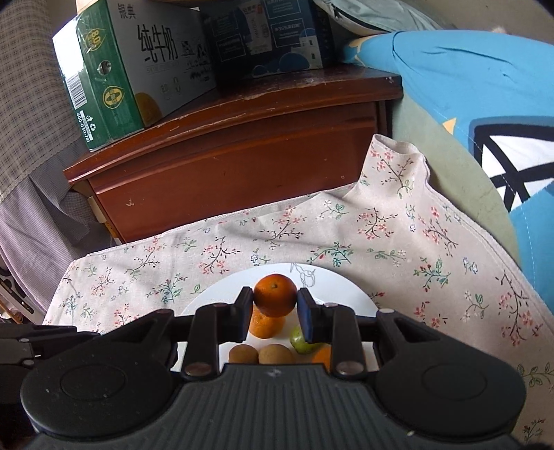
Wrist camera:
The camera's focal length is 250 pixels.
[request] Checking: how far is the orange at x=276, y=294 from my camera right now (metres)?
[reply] 0.138 metres
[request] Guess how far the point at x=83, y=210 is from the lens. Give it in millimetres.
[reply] 488 millimetres
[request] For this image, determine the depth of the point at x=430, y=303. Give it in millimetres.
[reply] 206 millimetres
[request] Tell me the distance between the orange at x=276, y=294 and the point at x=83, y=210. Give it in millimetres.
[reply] 578 millimetres
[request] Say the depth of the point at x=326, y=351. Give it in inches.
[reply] 6.6 inches
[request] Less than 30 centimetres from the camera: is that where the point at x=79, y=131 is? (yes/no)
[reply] no
